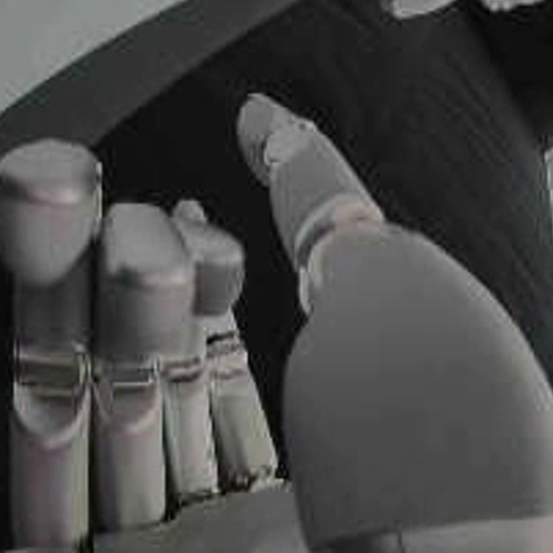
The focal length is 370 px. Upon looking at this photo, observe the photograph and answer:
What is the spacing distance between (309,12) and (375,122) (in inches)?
15.20

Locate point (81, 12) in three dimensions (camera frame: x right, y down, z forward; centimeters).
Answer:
(-10.9, -11.7, 17.0)

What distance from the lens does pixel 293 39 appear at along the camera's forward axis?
3.472 feet

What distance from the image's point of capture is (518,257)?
4.898 feet

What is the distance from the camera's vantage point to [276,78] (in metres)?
0.96

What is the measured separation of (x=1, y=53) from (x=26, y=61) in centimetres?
2.1

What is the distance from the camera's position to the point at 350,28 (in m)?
1.27

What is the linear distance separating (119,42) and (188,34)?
0.11 metres

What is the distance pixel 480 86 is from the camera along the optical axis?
1878 mm

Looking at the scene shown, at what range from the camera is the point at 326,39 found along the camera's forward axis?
115.2 cm

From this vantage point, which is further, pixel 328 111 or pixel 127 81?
pixel 328 111

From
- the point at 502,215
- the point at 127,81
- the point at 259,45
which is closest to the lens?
the point at 127,81

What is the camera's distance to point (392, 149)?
1167mm

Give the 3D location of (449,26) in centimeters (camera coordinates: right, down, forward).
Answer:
(104.7, -121.4, 190.9)

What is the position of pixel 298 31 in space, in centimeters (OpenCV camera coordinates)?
(6.9, -62.6, 108.7)

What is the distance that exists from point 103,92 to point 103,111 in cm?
2.5

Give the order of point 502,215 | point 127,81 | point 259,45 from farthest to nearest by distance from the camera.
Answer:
point 502,215, point 259,45, point 127,81

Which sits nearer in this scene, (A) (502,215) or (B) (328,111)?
(B) (328,111)

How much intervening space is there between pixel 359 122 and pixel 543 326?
119.0 centimetres

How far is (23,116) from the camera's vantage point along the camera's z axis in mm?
198

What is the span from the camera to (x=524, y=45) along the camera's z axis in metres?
2.11

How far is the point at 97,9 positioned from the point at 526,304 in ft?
5.71
